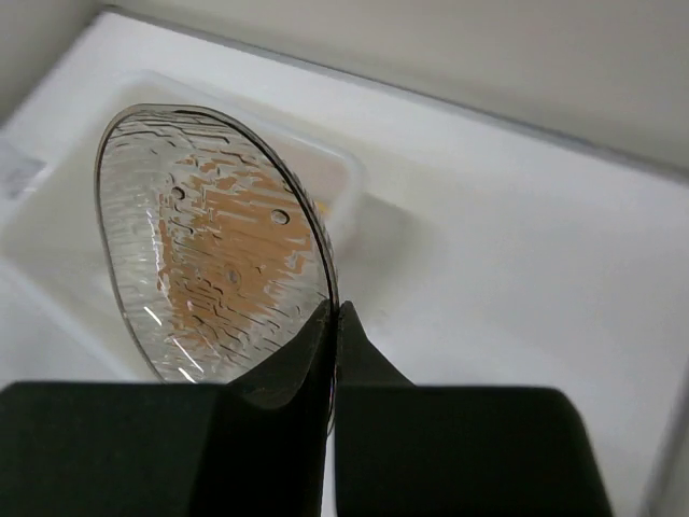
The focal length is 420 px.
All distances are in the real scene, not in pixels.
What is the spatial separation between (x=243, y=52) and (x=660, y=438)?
2.517 feet

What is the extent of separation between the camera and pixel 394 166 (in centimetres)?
56.2

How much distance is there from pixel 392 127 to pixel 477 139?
117 millimetres

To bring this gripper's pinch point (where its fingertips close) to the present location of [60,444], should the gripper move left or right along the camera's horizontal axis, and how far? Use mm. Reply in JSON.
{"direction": "left", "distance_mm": 16}

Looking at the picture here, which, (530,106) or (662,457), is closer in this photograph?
(662,457)

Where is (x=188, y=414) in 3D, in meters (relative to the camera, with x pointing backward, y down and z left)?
(-0.033, 0.012, 0.013)

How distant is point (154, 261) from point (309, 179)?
0.984ft

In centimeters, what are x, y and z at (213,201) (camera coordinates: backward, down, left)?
(-18.7, -2.4, 6.2)

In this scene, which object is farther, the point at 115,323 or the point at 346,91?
the point at 346,91

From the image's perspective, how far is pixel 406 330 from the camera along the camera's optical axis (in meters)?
0.478

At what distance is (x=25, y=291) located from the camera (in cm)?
45.9

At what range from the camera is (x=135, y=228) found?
8.29 inches

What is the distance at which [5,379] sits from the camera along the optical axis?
0.569 metres

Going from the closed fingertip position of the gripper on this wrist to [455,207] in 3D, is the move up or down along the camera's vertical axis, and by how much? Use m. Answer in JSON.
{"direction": "up", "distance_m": 0.079}

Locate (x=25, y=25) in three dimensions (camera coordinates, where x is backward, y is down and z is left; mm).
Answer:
(-807, -443, 634)

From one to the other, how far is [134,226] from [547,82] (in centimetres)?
46.2

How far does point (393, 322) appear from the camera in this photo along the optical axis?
1.591 feet

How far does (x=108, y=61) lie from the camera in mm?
778

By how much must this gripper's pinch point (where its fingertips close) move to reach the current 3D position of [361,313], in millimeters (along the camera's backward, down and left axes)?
(-348, 50, -14)

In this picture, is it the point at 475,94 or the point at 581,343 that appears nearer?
the point at 581,343

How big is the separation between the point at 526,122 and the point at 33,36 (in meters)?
0.935

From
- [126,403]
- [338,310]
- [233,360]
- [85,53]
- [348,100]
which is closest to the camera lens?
[126,403]

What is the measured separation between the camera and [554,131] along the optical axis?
0.537 m

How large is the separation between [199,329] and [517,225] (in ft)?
1.318

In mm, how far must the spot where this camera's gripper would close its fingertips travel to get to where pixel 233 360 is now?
79

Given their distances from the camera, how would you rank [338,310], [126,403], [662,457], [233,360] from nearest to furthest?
[126,403], [338,310], [233,360], [662,457]

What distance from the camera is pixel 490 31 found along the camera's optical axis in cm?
45.5
